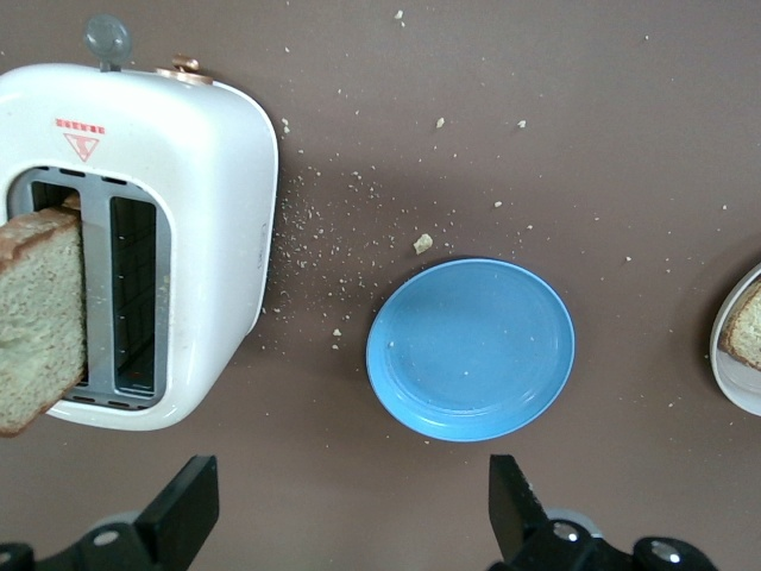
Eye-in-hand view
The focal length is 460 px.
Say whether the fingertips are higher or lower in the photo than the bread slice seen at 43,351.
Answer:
In the photo, the fingertips appear lower than the bread slice seen at 43,351.
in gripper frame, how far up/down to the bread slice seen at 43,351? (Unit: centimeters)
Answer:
The gripper should go 2.1 cm up.
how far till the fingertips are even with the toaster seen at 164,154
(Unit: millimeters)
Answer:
Still 84 mm.
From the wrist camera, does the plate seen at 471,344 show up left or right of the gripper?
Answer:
Going by the photo, right.
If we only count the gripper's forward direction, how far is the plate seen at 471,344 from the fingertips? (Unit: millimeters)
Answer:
Around 289 mm to go.
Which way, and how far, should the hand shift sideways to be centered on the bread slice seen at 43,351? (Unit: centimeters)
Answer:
About 17.6 cm to the left, I think.
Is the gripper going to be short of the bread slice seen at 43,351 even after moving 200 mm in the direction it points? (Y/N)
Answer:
N
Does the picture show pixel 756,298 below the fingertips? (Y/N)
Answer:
N.
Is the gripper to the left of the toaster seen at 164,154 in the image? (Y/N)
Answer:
N
